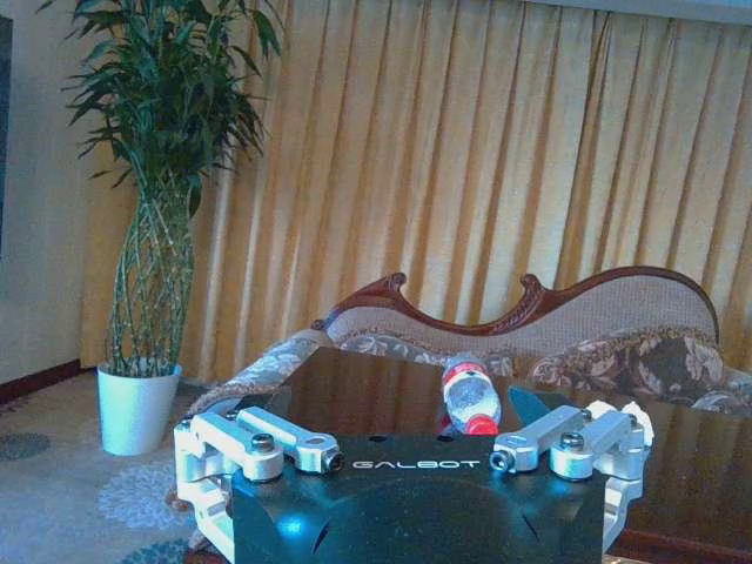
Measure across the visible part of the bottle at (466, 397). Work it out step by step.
Actual size ≈ 6.3 cm
Endpoints: (445, 405), (494, 389)
Size in the image = √((494 − 445)² + (405 − 389)²) = 52 px
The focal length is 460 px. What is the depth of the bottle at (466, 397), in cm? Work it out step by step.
Depth = focal length × actual size / size in the image = 460 × 6.3 / 52 = 55.7 cm
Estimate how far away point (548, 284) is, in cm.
242.6
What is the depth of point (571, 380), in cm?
169.7
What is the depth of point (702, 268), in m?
2.452
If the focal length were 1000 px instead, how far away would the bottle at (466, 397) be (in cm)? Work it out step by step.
Depth = focal length × actual size / size in the image = 1000 × 6.3 / 52 = 121.2 cm
